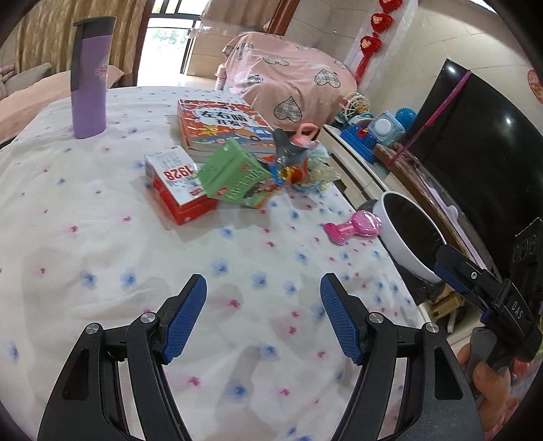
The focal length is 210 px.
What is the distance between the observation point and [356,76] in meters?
1.224

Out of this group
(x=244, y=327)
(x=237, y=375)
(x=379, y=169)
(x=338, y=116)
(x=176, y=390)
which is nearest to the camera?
(x=176, y=390)

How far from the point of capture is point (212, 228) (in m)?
0.203

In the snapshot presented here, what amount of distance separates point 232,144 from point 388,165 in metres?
1.045

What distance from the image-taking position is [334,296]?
0.094 m

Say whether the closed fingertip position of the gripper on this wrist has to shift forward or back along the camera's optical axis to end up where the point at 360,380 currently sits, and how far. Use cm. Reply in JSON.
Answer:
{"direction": "back", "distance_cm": 8.4}

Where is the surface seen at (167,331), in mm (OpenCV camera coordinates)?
(-36, 42, 68)

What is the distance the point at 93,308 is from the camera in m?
0.111

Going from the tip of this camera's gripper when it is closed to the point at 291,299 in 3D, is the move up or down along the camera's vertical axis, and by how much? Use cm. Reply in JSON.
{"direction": "down", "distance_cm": 3.4}

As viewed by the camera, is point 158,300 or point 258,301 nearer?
point 158,300

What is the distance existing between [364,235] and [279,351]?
0.643ft

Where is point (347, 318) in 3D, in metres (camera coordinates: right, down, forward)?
(0.037, 0.041, 0.077)

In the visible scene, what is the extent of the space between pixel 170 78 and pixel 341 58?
91.99 inches

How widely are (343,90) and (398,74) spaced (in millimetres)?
500

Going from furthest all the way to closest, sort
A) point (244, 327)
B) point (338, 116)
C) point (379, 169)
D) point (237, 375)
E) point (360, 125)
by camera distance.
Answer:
point (338, 116) > point (360, 125) > point (379, 169) > point (244, 327) > point (237, 375)

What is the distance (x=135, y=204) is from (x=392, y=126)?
54.11 inches

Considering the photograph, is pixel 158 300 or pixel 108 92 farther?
pixel 108 92

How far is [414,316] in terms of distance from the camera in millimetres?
203

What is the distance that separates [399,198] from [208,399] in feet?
1.506

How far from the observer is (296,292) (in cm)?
18.4

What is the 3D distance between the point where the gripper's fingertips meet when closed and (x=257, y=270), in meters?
0.058

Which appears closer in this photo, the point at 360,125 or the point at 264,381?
the point at 264,381

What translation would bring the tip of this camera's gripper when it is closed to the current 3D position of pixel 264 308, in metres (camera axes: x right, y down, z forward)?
(0.004, 0.036, 0.034)

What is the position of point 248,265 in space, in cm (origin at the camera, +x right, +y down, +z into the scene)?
(-1.1, 3.9, 18.9)

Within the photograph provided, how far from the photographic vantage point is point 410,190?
816 mm

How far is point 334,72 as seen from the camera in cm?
121.1

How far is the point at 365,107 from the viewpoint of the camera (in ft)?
3.989
